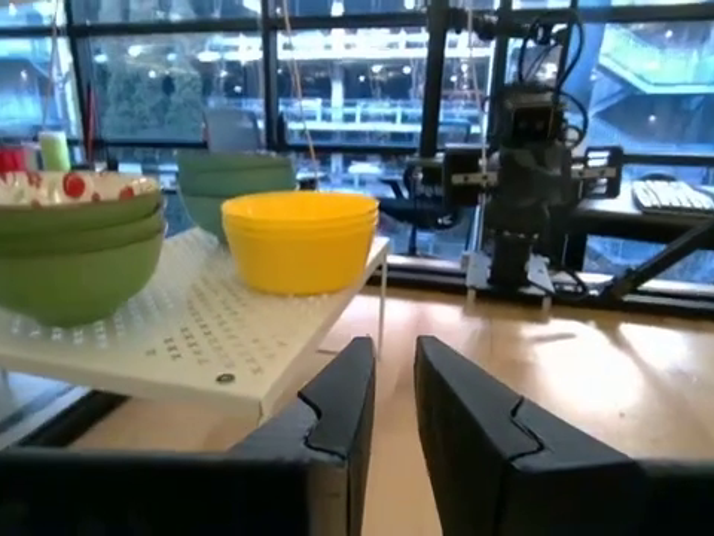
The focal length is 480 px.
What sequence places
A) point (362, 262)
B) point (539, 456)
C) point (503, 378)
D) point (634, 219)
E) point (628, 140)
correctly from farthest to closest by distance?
point (628, 140) → point (634, 219) → point (503, 378) → point (362, 262) → point (539, 456)

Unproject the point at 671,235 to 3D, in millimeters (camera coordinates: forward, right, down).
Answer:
(806, 522, -53)

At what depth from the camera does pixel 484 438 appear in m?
0.065

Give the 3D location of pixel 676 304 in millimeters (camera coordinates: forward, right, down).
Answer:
(628, 413, 47)

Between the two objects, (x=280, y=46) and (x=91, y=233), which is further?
(x=280, y=46)

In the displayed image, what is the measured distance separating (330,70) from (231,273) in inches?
83.22

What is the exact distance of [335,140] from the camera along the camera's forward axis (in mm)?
2362

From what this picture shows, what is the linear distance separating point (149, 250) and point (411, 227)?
173.7 cm

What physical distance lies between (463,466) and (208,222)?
431mm

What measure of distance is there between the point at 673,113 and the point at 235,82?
6.563 feet

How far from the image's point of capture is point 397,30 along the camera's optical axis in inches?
85.82

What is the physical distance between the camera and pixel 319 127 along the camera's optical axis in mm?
2363

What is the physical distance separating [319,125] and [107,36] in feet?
4.099

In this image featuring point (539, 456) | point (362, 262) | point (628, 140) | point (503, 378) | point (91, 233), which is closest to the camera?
point (539, 456)

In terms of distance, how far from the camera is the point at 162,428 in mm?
420

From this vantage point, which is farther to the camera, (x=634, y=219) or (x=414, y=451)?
(x=634, y=219)

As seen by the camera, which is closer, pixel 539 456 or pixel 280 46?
pixel 539 456

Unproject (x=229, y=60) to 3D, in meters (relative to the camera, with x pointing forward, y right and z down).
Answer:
(2.381, -0.635, -1.032)

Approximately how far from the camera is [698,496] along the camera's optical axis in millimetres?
34

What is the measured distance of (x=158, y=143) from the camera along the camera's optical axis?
8.473 ft

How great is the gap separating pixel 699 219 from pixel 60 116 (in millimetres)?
2886

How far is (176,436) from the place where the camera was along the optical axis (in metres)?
0.409

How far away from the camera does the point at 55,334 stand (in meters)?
0.288
